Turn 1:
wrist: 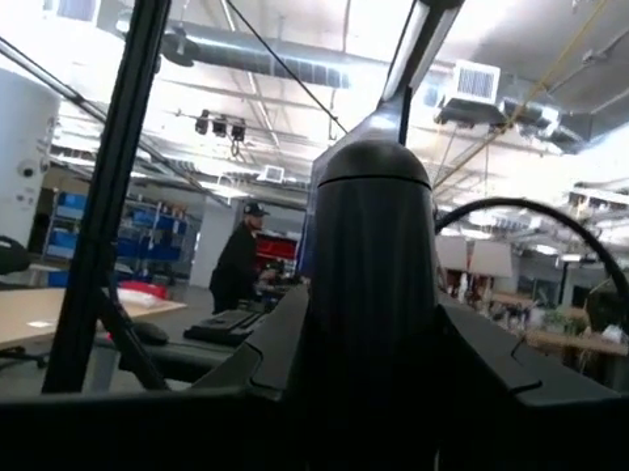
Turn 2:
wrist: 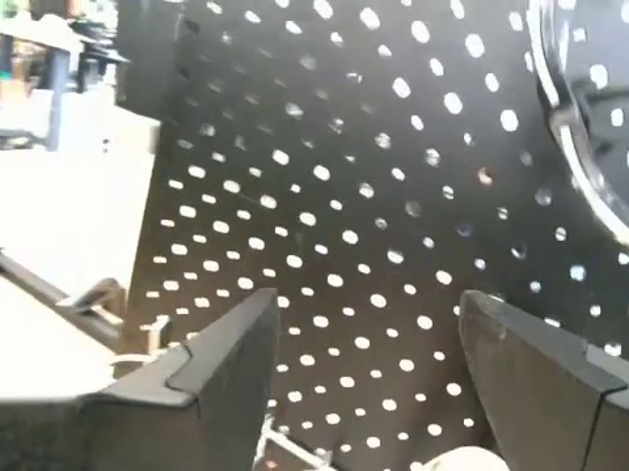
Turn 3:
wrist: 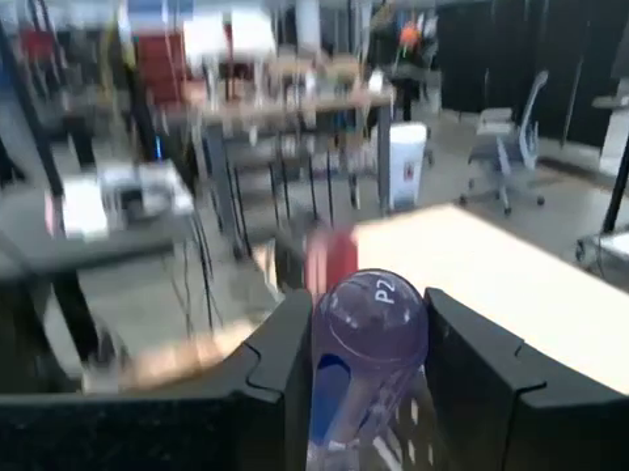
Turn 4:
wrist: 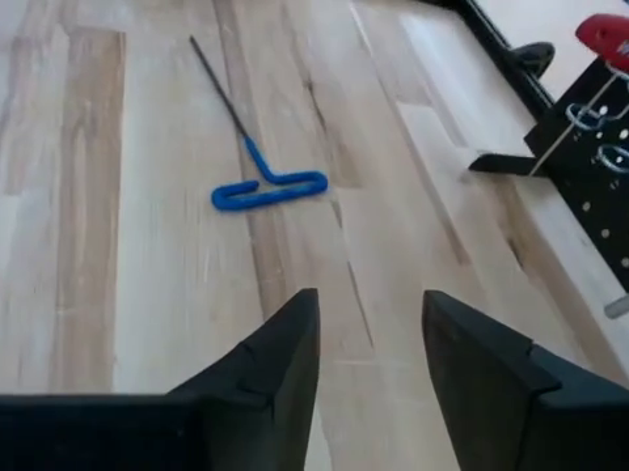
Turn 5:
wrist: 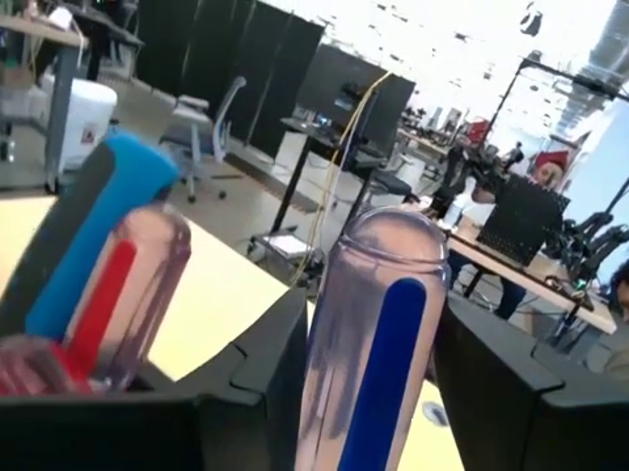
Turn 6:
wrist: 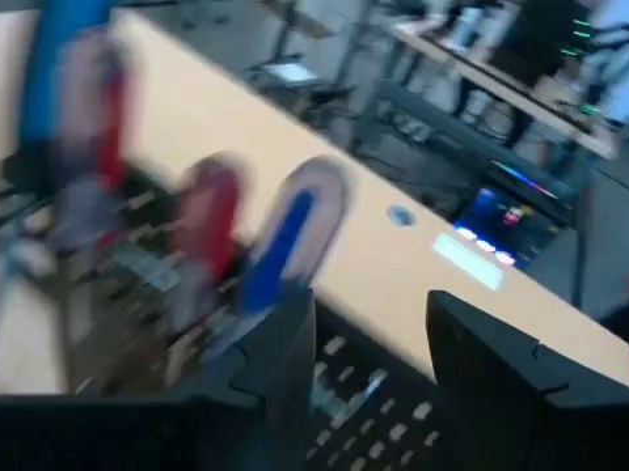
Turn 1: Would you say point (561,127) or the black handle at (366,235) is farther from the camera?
Point (561,127)

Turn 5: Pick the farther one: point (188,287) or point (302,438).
Point (188,287)

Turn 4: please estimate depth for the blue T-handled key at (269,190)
27cm

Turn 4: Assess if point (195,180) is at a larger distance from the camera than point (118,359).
Yep

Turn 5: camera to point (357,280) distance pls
9cm

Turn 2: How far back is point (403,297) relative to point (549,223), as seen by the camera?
3cm

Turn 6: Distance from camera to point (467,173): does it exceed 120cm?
Yep

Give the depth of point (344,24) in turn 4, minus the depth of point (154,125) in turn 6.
-56cm

